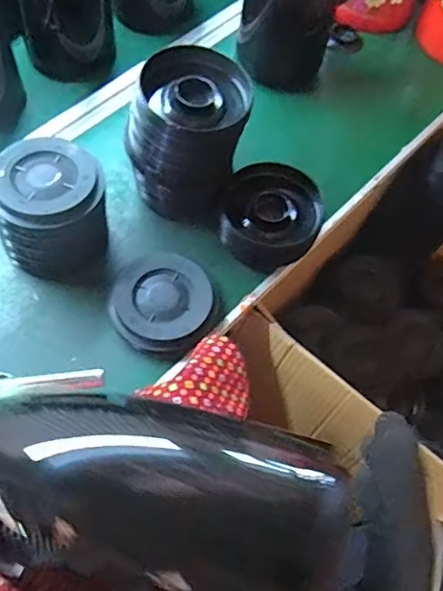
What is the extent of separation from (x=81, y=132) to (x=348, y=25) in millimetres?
466

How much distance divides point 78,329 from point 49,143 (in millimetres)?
209

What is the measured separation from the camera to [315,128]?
0.81 m

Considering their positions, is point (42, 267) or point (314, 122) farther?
point (314, 122)

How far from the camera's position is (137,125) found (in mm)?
597

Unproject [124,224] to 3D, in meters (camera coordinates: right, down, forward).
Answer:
(-0.123, -0.090, 0.673)

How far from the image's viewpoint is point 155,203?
690 millimetres

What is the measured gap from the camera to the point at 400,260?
35.85 inches

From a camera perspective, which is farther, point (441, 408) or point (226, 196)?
point (441, 408)

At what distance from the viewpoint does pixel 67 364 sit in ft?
1.90

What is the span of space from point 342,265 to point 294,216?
37.0cm

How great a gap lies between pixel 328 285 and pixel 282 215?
38.7 cm

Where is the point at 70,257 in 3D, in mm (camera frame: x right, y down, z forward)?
(-177, -45, 621)

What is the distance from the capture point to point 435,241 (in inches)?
35.17

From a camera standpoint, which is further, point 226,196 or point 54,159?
point 226,196

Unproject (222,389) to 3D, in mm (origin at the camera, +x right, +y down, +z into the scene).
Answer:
(1, 92, 517)

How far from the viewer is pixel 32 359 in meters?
0.58

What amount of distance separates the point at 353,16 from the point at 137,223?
0.50m

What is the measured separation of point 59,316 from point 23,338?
46 millimetres

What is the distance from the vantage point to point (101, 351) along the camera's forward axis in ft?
1.95

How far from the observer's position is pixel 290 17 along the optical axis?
72.7 centimetres

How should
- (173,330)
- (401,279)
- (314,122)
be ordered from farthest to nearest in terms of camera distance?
(401,279)
(314,122)
(173,330)

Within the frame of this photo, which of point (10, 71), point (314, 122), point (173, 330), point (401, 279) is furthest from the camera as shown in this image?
point (401, 279)
